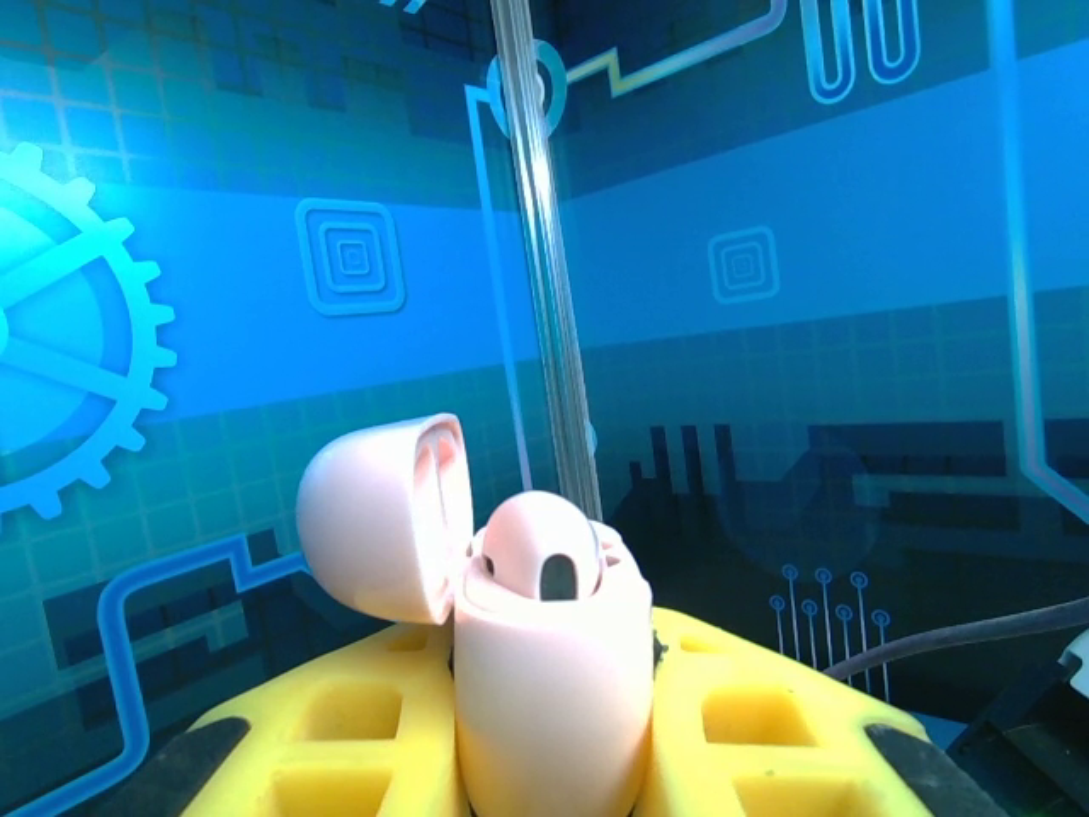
depth reading for the pale earbud = 3in
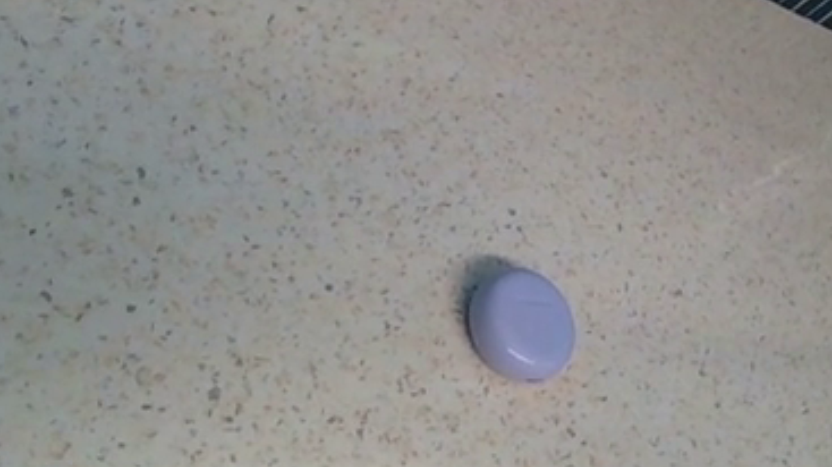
depth reading for the small round pale purple case = 14in
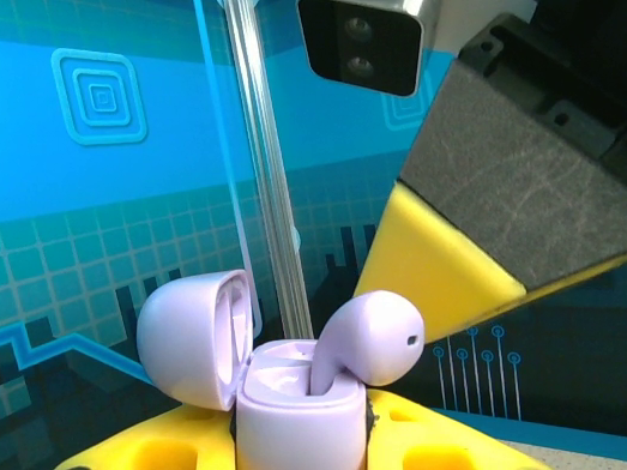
depth reading for the pale purple stemmed earbud = 3in
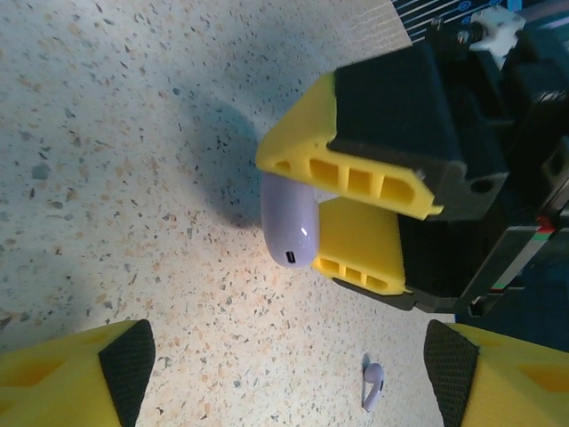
depth reading for the pale purple case at (289, 205) = 5in
